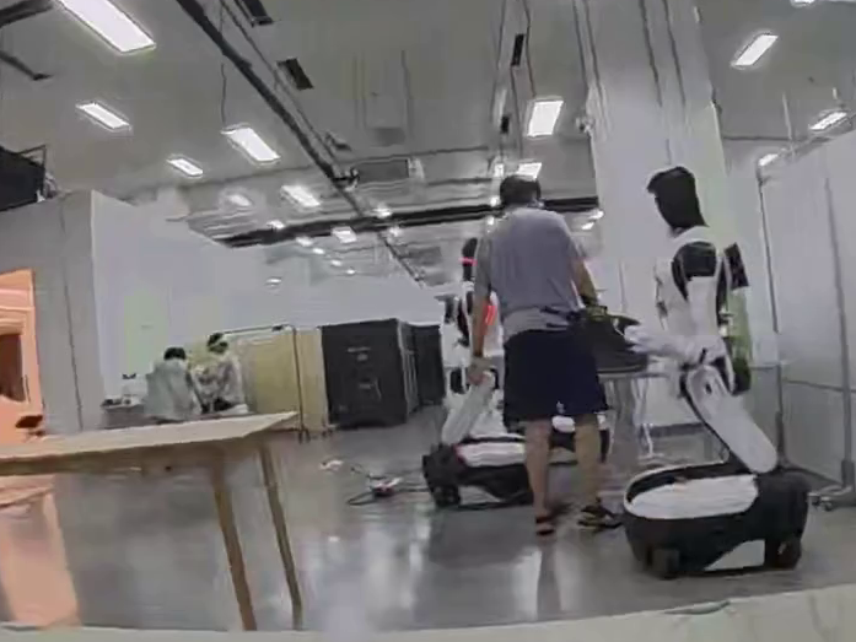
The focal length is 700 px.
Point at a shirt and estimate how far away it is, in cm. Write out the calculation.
Position in the image: (526, 259)
Endpoints: (512, 211), (537, 328)
Span in the image = sqrt((537 - 512)^2 + (328 - 211)^2) = 120 px
Real span ≈ 56.5 cm
Depth = focal length * real span / span in the image = 700 * 56.5 / 120 = 329.6 cm
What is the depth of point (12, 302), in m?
6.721
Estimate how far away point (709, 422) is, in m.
2.552
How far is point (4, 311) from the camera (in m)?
6.733
